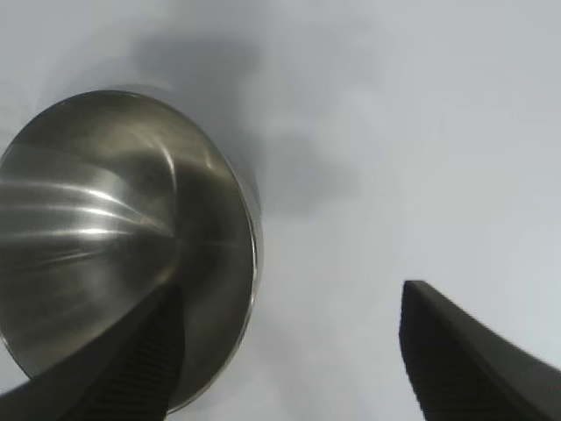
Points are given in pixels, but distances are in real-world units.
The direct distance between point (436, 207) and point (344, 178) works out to 67 mm.
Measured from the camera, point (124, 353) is 84 mm away.
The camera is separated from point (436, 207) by 313 mm.
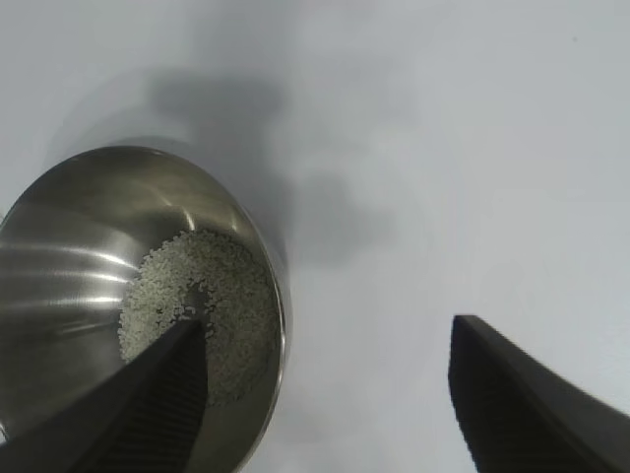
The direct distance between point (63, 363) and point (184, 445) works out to 261 mm.
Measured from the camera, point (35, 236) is 307 mm away.
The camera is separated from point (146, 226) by 352 mm.
